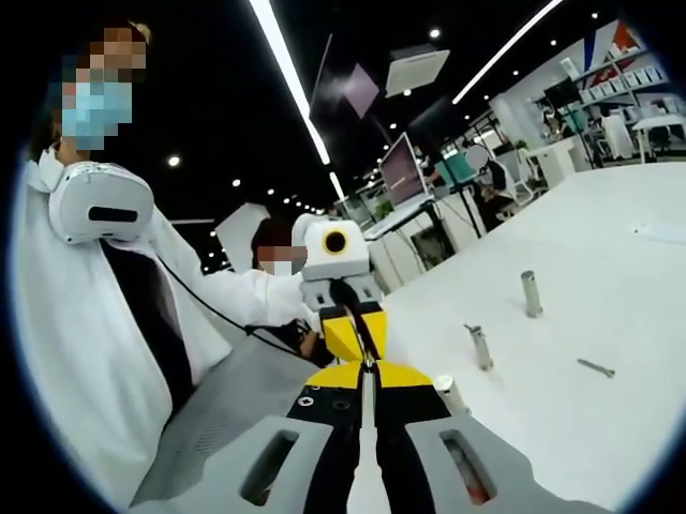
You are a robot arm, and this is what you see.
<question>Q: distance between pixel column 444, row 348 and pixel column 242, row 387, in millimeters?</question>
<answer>Just about 291 mm.</answer>
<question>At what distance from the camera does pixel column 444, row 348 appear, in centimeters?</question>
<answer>Depth: 30.1 cm.</answer>
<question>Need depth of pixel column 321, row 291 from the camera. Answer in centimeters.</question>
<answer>I'd estimate 22.7 cm.</answer>
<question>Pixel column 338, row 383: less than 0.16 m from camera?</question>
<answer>yes</answer>
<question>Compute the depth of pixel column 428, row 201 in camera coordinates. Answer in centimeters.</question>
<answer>Looks like 69.0 cm.</answer>
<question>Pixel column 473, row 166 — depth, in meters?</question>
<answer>1.621 m, roughly.</answer>
